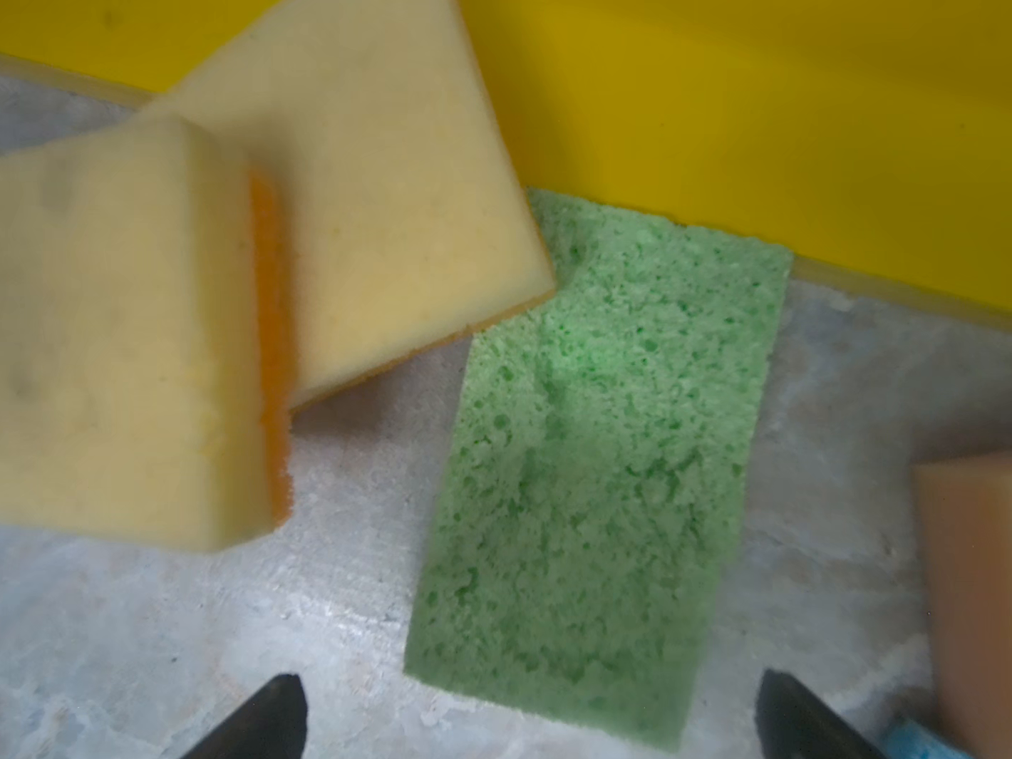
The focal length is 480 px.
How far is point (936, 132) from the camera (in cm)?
11.5
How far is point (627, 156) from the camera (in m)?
0.119
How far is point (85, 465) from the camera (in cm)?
9.4
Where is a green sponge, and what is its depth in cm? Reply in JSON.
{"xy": [589, 518], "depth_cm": 11.4}
